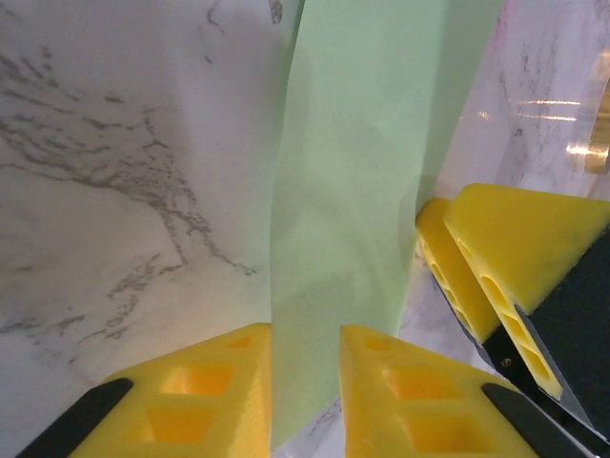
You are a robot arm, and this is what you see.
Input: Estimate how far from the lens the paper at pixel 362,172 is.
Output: 118mm
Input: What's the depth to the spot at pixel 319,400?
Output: 140mm
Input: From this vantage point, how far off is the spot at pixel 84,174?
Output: 61mm
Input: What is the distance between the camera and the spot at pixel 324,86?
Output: 95mm
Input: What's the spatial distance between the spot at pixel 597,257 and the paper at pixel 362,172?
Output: 65mm
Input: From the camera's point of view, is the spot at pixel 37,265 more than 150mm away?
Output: No
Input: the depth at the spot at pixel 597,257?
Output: 90mm
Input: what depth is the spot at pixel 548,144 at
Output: 293mm
